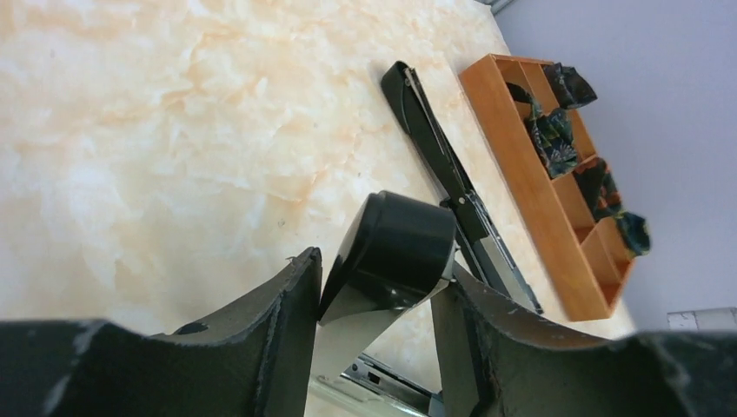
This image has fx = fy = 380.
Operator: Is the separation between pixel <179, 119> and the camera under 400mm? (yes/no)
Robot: yes
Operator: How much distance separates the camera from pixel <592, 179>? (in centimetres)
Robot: 49.7cm from the camera.
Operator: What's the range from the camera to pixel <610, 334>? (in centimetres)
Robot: Roughly 54.6cm from the viewpoint.
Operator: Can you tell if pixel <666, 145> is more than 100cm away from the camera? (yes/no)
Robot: no
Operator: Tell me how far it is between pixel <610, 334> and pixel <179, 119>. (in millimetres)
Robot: About 613mm, straight-line.
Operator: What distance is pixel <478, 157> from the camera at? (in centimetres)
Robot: Estimated at 44.9cm.
